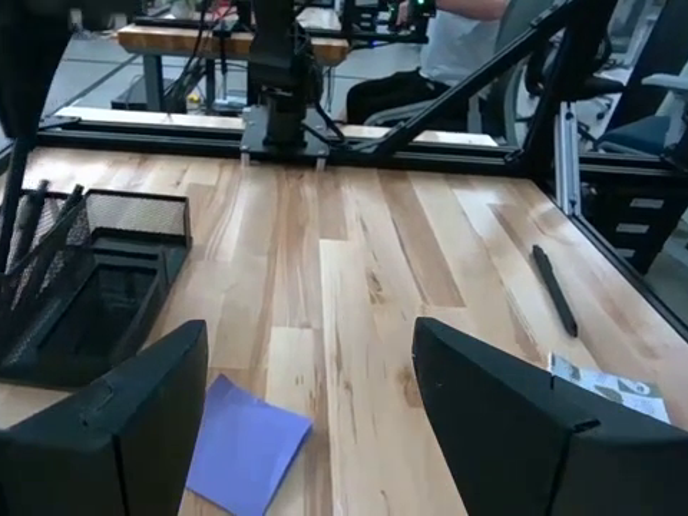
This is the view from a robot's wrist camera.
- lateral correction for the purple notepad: 0.027 m to the left
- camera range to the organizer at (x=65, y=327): 0.355 m
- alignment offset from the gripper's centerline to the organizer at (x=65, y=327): 0.174 m to the left; 0.113 m down
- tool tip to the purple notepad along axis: 0.156 m
